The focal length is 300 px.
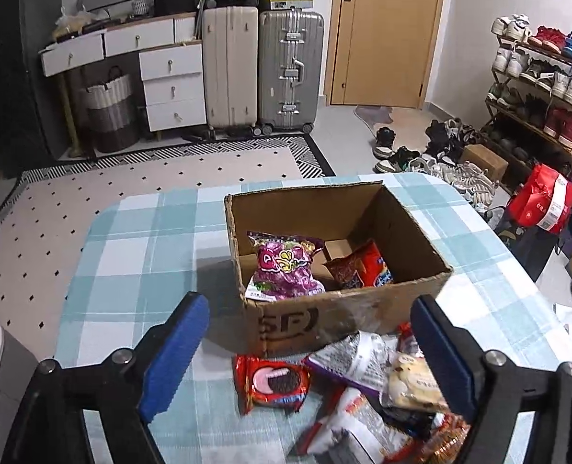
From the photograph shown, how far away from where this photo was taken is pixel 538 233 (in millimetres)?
964

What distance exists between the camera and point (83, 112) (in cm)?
163.4

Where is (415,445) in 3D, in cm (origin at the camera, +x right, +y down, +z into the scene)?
(13.5, 23.8, 24.0)

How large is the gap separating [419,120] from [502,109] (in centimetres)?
85.6

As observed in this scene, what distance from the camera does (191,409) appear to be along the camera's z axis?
286 mm

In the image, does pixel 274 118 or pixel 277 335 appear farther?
pixel 274 118

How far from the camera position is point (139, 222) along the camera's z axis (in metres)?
0.531

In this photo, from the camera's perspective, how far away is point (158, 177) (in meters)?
1.613

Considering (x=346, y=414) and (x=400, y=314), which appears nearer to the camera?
(x=346, y=414)

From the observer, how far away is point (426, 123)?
2.299 metres

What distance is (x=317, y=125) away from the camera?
2.128m

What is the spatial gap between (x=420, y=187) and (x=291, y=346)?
530 mm

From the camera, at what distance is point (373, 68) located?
7.391ft

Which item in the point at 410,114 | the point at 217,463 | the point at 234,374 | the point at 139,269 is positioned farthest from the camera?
the point at 410,114

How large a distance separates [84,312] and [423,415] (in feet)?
1.564

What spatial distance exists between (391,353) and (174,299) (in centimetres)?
30.1

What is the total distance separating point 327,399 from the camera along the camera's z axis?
303 mm

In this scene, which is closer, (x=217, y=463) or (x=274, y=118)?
(x=217, y=463)

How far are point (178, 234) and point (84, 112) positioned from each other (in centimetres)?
189.5

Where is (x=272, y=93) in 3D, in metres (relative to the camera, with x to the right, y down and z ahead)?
(-0.102, -0.910, 1.796)

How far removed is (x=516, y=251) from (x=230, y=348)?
1.265 m

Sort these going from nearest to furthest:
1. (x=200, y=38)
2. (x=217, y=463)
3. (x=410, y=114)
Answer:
(x=217, y=463) < (x=200, y=38) < (x=410, y=114)

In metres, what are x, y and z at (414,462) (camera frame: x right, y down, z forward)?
(0.135, 0.263, 0.232)
